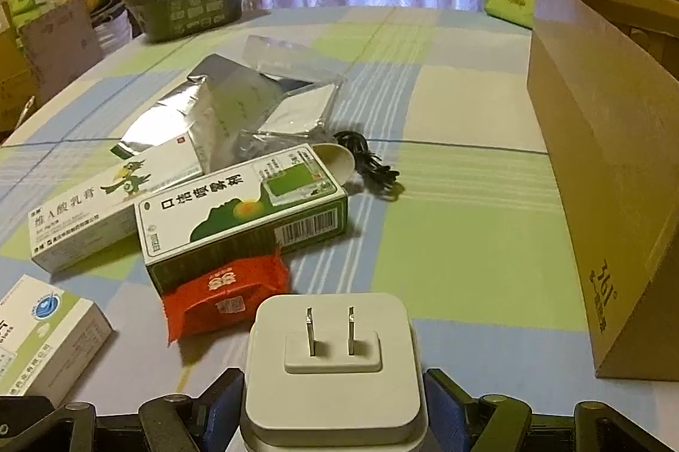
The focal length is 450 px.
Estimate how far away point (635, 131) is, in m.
0.14
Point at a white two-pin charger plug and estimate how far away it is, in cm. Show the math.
Position in the image: (333, 368)
Opposite edges: (245, 384), (421, 381)
Size in pixels = √((421 - 245)² + (384 - 381)²) = 176 px
Real size ≈ 5.0 cm
Distance = focal length × real size / size in pixels = 450 × 5.0 / 176 = 12.8 cm
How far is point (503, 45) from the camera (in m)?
0.50
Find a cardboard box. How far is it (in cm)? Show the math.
Position in the image: (283, 201)
Opposite edges: (142, 248), (337, 183)
Size in pixels = √((337 - 142)² + (248 - 183)²) = 206 px
Real size ≈ 11.2 cm
Distance = focal length × real size / size in pixels = 450 × 11.2 / 206 = 24.5 cm
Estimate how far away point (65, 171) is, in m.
0.36
